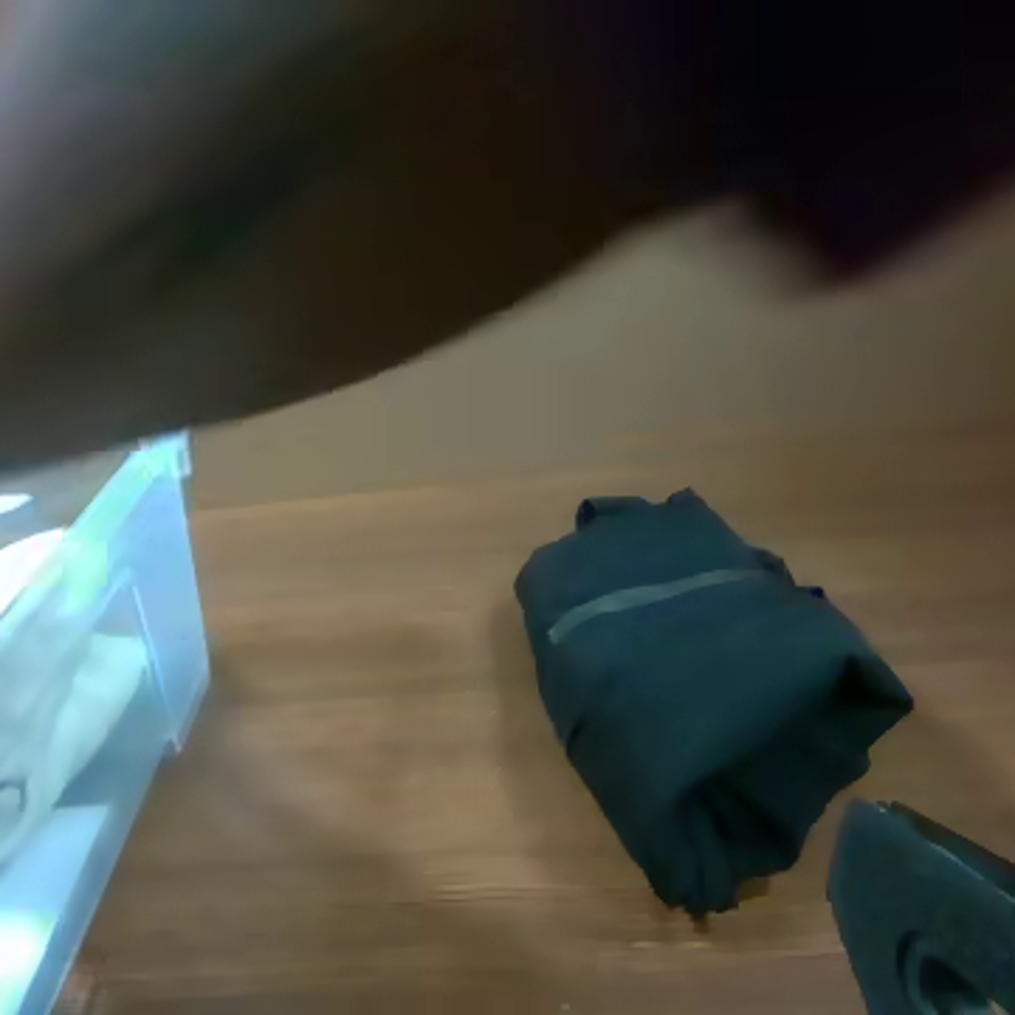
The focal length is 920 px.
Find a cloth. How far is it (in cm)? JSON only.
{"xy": [726, 694], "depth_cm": 29.1}
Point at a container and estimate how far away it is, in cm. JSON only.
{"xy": [94, 635], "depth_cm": 32.8}
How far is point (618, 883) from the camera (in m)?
0.312
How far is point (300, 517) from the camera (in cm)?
61.1
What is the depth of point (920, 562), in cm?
46.8
